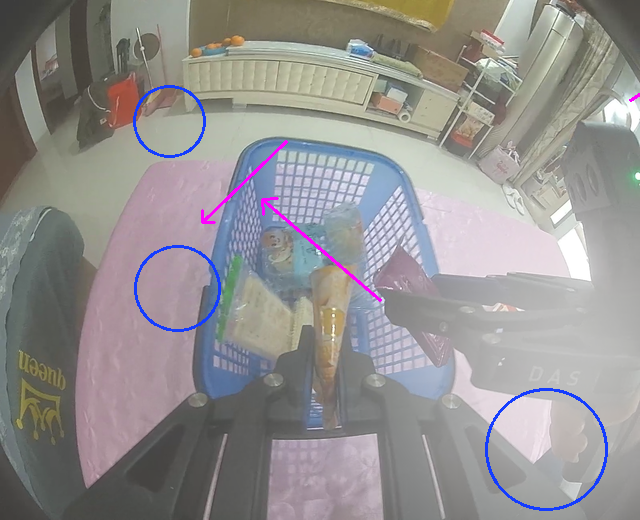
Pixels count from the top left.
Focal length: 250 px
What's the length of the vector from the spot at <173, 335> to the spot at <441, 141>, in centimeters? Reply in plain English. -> It comes to 183 cm.
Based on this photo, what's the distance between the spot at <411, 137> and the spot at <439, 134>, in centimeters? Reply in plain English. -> Around 23 cm, point to point.
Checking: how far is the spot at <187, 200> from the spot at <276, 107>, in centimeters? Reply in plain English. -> Estimated: 129 cm.
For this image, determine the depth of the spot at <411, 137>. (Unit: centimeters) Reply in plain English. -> 141 cm.
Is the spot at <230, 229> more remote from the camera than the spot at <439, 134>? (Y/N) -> N
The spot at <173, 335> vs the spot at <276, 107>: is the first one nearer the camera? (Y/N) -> Y
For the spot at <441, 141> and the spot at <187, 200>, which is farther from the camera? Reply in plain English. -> The spot at <441, 141> sits farther back.
